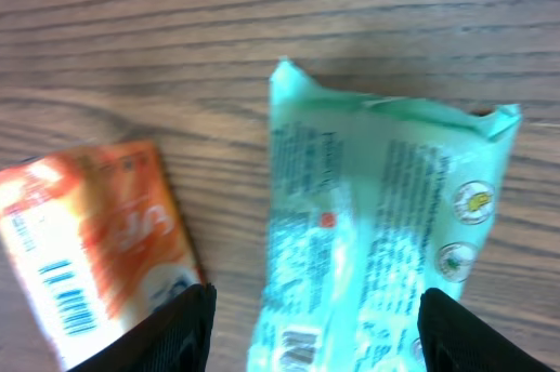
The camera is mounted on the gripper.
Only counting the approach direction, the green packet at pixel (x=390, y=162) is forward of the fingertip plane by 2.6 cm.
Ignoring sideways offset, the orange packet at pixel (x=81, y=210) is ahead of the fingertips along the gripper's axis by 2.0 cm.
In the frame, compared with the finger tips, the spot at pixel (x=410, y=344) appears lower.
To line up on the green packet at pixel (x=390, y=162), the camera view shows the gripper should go up.
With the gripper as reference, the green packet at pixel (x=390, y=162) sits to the right.
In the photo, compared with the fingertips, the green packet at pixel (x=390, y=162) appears higher.
